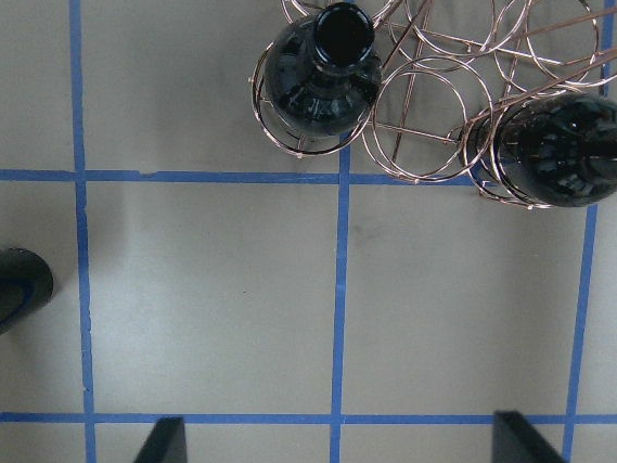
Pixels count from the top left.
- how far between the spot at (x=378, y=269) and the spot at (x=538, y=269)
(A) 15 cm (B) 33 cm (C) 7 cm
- A
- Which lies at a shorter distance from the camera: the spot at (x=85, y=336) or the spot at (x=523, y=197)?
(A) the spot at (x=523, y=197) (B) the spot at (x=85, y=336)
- A
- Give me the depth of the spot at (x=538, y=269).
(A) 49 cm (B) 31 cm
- A
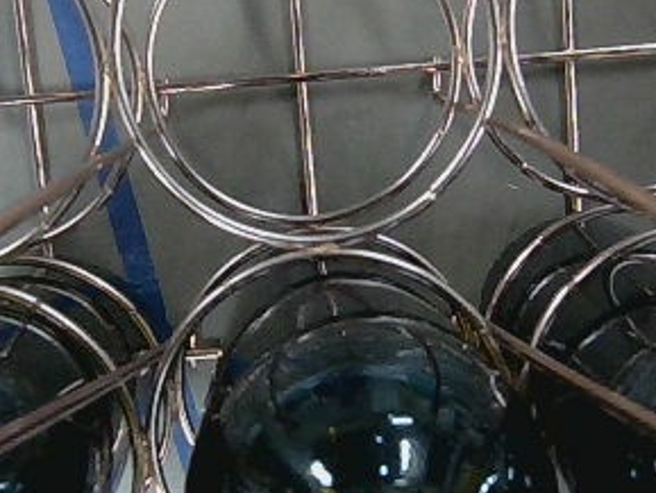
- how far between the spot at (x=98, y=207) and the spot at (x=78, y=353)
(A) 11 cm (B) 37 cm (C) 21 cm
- A
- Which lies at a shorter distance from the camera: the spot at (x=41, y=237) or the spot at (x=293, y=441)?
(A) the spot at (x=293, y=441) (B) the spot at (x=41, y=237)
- A
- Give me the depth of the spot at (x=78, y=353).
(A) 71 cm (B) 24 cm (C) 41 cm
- B
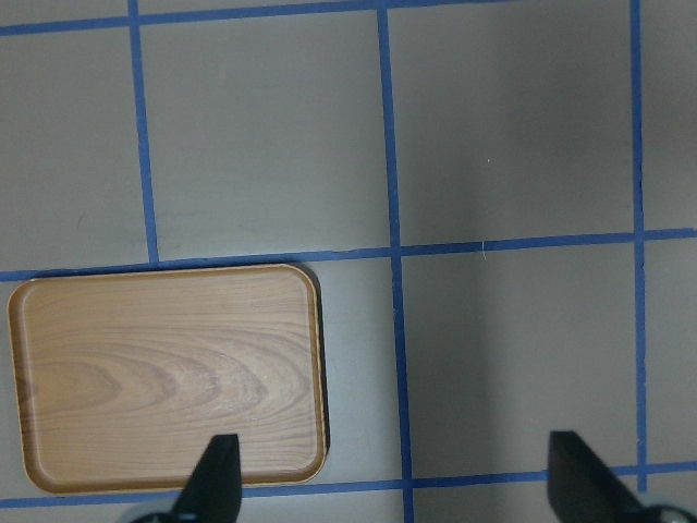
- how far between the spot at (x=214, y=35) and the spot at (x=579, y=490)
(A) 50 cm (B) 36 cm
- A
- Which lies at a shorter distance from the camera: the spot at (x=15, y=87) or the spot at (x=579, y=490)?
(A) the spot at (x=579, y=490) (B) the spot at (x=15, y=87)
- A
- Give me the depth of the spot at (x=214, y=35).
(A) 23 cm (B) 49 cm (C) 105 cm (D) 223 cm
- B
